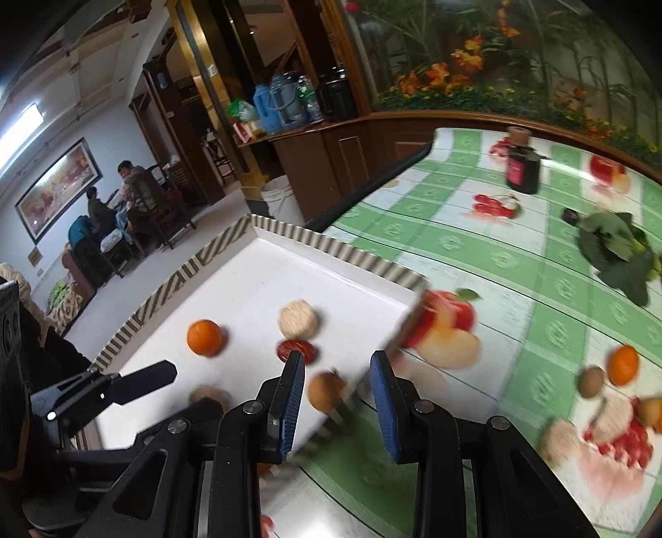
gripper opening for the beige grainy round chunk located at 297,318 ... 3 centimeters.
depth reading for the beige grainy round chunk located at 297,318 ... 19 centimeters.
